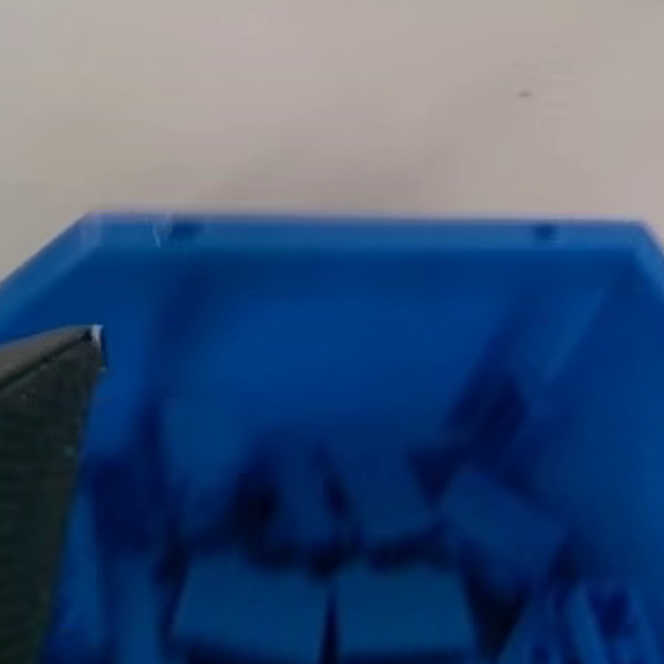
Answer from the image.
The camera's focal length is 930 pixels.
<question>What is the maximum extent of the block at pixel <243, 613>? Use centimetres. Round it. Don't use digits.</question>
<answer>Three centimetres.</answer>
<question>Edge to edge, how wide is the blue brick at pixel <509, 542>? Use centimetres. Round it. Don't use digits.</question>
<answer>Three centimetres.</answer>
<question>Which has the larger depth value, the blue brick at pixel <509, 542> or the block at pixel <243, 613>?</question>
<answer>The blue brick.</answer>
